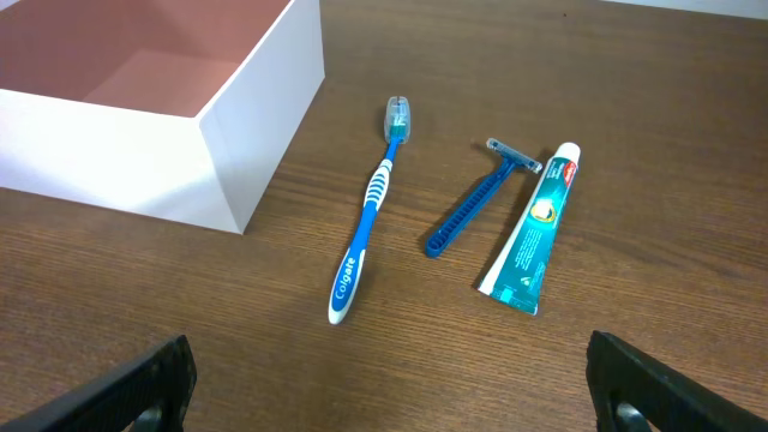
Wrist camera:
What planar nudge makes the fingers point straight at the toothbrush @ 399,109 in cm?

1 cm right and 2 cm up in the gripper's own frame.

Tell me which way, left or right, the TCP should go for the toothpaste tube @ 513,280.

Right, as far as I can tell.

How far is the box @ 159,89 displaced vertically from the end effector's aim, in the end effector frame in cm?

The box is 3 cm up.

